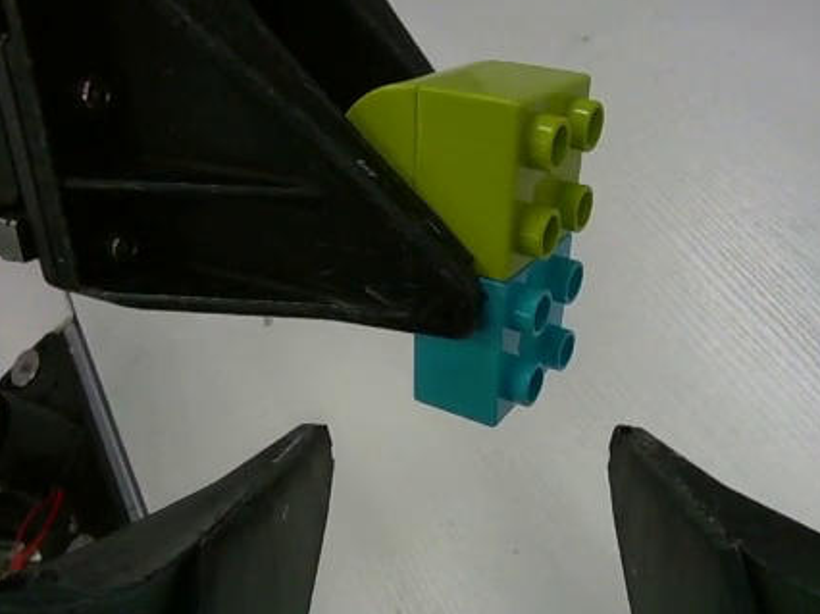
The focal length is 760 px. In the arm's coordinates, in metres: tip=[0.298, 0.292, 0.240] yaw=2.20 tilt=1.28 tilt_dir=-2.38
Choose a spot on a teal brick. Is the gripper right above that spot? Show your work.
Teal brick: pixel (491, 345)
Spot straight below the gripper: (675, 565)
Error right in the image ≈ 0.009 m (measured in the arm's xy plane; from this camera angle, the point appears left of the landing spot)
Error up in the image ≈ 0.014 m
Image right, in the arm's axes = (cos(yaw), sin(yaw)) = (cos(2.20), sin(2.20)) = (-0.589, 0.808)
Image up, in the arm's axes = (-sin(yaw), cos(yaw)) = (-0.808, -0.589)
Move = error right × image right + error up × image up = 0.009 × (-0.589, 0.808) + 0.014 × (-0.808, -0.589) = (-0.017, -0.001) m
New position = tip + move = (0.298, 0.292) + (-0.017, -0.001) = (0.281, 0.291) m
Distance to move = √((-0.017)² + (-0.001)²) = 0.017 m
Lined up (within 0.02 m)? 0.017 < 0.02, so yes
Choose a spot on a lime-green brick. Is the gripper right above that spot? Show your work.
Lime-green brick: pixel (484, 164)
Spot straight below the gripper: (675, 565)
Error right in the image ≈ 0.018 m (measured in the arm's xy plane; from this camera angle, the point appears left of the landing spot)
Error up in the image ≈ 0.038 m
Image right, in the arm's axes = (cos(yaw), sin(yaw)) = (cos(2.20), sin(2.20)) = (-0.589, 0.808)
Image up, in the arm's axes = (-sin(yaw), cos(yaw)) = (-0.808, -0.589)
Move = error right × image right + error up × image up = 0.018 × (-0.589, 0.808) + 0.038 × (-0.808, -0.589) = (-0.041, -0.008) m
New position = tip + move = (0.298, 0.292) + (-0.041, -0.008) = (0.257, 0.284) m
Distance to move = √((-0.041)² + (-0.008)²) = 0.042 m
Lined up (within 0.02 m)? 0.042 ≥ 0.02, so no
